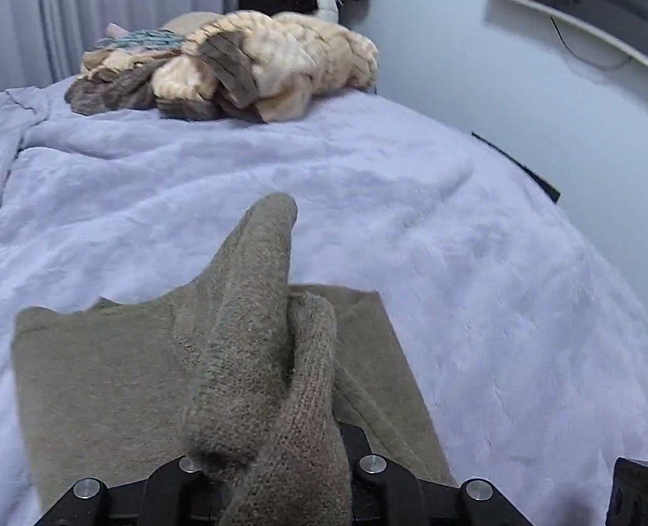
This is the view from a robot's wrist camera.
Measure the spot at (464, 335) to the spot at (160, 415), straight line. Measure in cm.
About 21.5 cm apart.

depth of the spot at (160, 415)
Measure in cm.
Its depth is about 13.9 cm.

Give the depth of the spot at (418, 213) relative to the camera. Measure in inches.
Somewhere near 12.9 in.

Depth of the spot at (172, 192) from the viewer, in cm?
Approximately 31.0 cm.

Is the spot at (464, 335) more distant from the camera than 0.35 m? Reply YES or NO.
NO.

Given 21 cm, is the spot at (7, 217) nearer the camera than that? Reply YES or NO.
NO.

